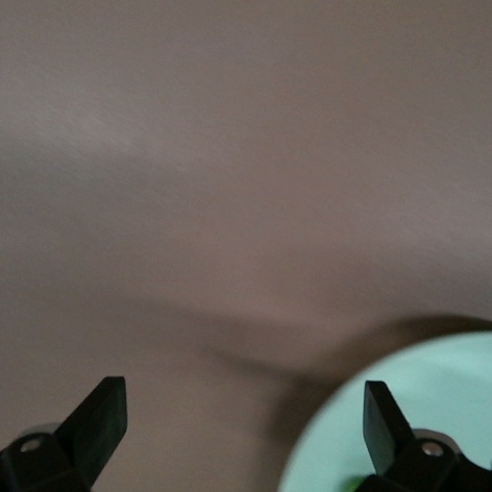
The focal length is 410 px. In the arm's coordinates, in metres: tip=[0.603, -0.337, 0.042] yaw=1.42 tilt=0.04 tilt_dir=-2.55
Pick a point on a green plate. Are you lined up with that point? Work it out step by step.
Green plate: at (487, 410)
Going straight down, the gripper lands at: (254, 359)
Offset right in the picture ≈ 0.118 m
Offset up in the picture ≈ -0.026 m
Picture right, in the arm's axes = (cos(yaw), sin(yaw)) = (cos(1.42), sin(1.42)) = (0.150, 0.989)
Picture up, in the arm's axes = (-sin(yaw), cos(yaw)) = (-0.989, 0.150)
Move = offset right · picture right + offset up · picture up = 0.118 · (0.150, 0.989) + (-0.026) · (-0.989, 0.150) = (0.043, 0.113) m
New position = tip + move = (0.603, -0.337) + (0.043, 0.113) = (0.646, -0.224) m
Length of the move = √(0.043² + 0.113²) = 0.121 m
Lined up (within 0.02 m)? 0.121 ≥ 0.02, so no
